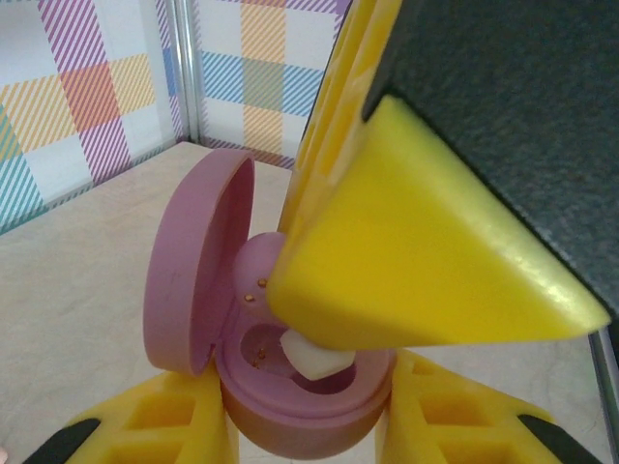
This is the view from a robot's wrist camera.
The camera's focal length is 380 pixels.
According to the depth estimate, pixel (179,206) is 6.1 centimetres from the camera.
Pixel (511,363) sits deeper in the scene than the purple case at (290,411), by 31.5 centimetres.
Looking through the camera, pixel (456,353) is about 38.8 centimetres away.
